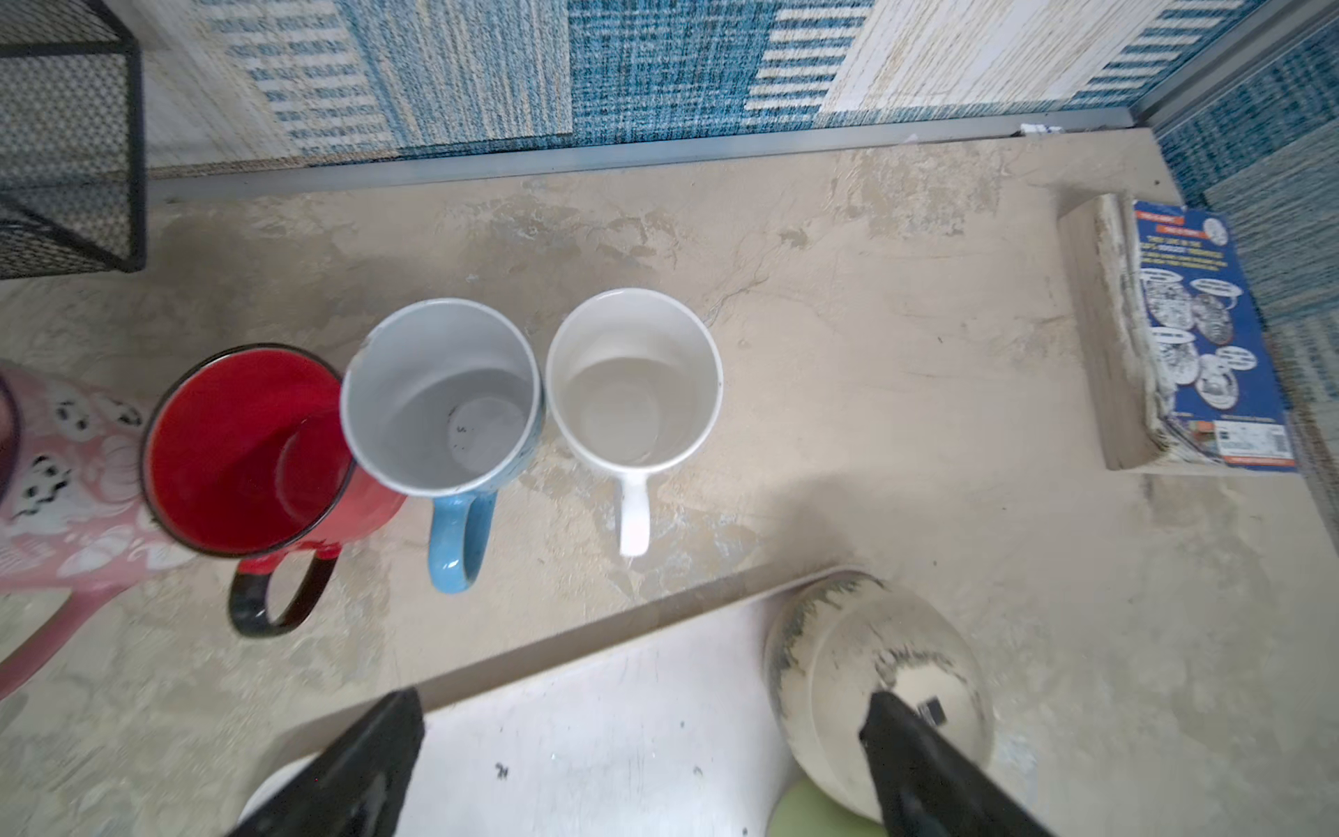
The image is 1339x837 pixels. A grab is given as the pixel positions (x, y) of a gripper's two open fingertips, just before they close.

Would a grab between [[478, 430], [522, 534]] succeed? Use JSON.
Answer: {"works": true}

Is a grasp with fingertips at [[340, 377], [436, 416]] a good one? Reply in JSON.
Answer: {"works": true}

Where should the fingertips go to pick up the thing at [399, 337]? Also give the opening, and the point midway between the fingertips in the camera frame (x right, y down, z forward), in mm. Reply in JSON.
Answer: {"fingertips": [[497, 519], [539, 331]], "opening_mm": 90, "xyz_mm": [-60, 7, 230]}

